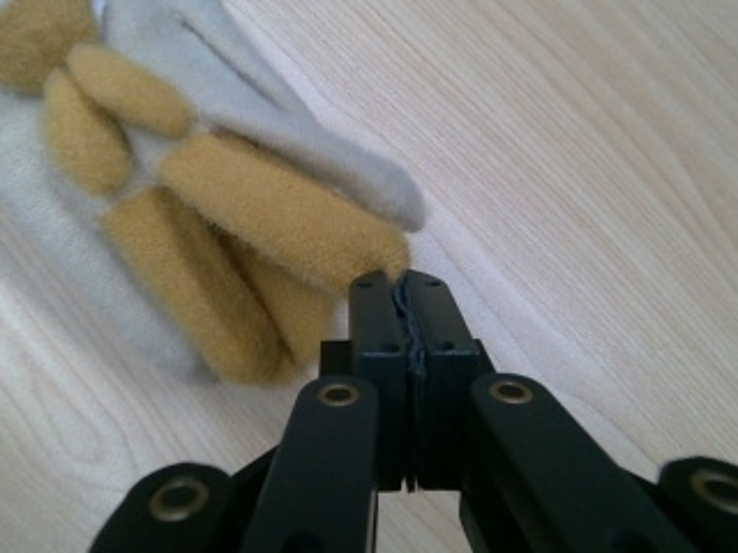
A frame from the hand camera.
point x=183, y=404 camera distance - 0.155 m
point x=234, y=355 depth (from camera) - 0.146 m
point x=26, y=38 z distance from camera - 0.137 m
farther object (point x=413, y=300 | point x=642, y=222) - Point x=642, y=222
